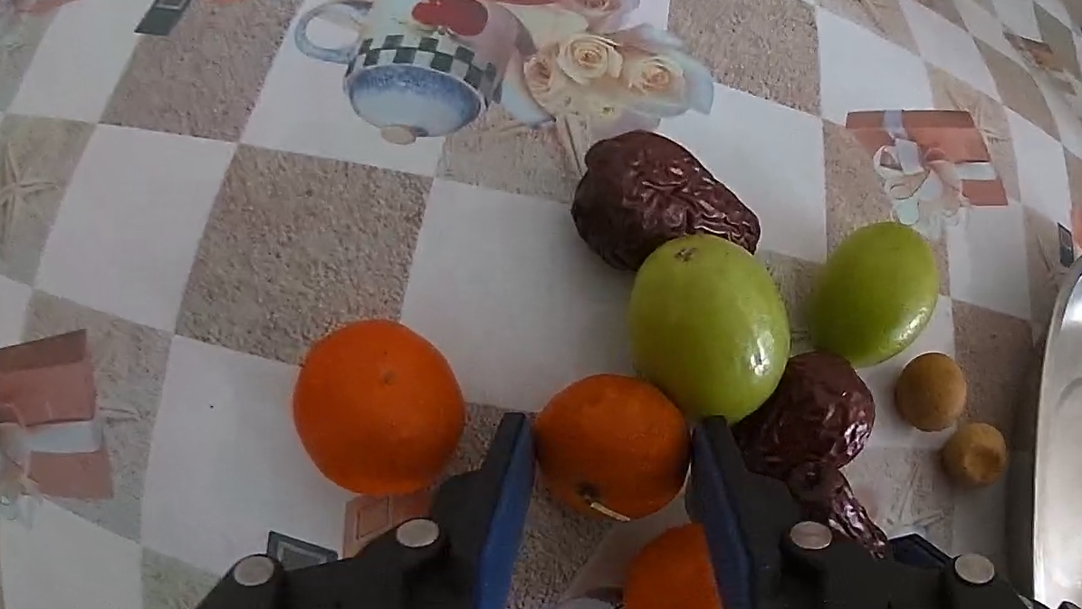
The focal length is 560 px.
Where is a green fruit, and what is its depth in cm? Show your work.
Pixel: (705, 308)
Endpoints: (629, 328), (788, 328)
Size in pixels = 788 - 629 = 159 px
True size ≈ 3.7 cm
Depth = focal length * true size / size in pixels = 560 * 3.7 / 159 = 13.0 cm
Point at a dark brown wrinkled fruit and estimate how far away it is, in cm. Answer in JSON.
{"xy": [645, 189], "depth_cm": 13.6}
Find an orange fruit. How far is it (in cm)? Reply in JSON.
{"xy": [378, 410], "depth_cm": 10.3}
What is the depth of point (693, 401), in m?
0.124
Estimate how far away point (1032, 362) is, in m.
0.196
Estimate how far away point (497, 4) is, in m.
0.175
